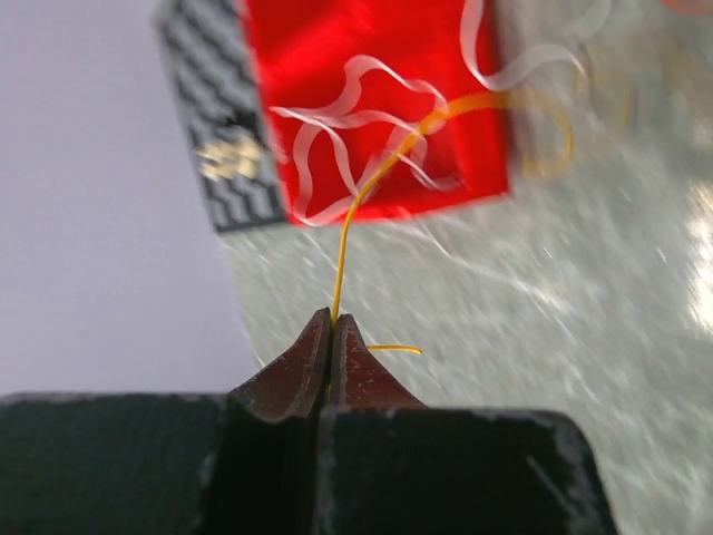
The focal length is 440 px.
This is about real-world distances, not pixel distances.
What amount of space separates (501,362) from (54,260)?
1.963ft

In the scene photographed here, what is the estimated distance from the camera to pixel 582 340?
0.29 metres

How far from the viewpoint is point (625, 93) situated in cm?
22.7

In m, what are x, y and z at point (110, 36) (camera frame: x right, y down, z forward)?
(-0.350, -0.336, 0.618)

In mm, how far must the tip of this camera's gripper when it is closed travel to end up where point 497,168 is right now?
166

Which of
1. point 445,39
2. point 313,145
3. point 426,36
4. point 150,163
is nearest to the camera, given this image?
point 445,39

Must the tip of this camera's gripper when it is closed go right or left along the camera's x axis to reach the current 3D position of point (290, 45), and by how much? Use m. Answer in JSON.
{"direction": "left", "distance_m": 0.040}

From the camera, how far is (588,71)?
0.779ft

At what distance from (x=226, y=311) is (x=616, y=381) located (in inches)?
24.32

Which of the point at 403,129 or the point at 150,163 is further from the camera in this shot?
the point at 150,163

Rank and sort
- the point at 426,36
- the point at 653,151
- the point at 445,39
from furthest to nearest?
the point at 426,36
the point at 445,39
the point at 653,151

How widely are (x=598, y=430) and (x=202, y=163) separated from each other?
0.58 meters

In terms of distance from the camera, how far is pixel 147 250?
0.67m

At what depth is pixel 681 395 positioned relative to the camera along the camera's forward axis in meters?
0.25

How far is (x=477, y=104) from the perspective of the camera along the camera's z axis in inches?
10.10

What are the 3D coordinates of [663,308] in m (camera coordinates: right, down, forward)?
(0.174, 0.021, 0.243)

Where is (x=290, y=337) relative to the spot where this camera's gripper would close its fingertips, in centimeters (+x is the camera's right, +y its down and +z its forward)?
(-8.8, 7.9, 48.2)

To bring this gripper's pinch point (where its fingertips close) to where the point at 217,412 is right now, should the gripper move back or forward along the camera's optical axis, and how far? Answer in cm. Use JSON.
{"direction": "back", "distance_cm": 11.5}

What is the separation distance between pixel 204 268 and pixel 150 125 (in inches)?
9.24

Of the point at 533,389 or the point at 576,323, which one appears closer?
the point at 576,323

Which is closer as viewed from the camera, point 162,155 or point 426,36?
point 426,36

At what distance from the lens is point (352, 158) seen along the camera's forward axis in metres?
0.38

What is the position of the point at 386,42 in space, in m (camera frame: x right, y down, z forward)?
(0.019, -0.143, 0.272)

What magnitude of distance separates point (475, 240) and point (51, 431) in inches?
12.62

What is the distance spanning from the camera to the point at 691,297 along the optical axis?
0.23 meters

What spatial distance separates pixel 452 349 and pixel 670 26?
26.5cm

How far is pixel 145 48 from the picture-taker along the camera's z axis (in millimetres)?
647
